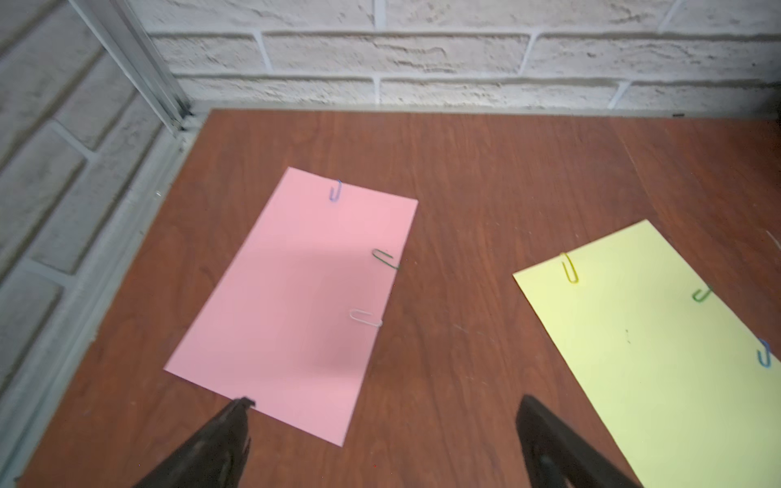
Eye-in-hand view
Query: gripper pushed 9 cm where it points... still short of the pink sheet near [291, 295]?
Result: yep
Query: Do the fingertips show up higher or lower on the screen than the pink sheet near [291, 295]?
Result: lower
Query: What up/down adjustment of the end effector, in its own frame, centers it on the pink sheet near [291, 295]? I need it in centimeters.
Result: down: 5.9
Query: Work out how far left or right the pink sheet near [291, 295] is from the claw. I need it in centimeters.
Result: left: 8.5
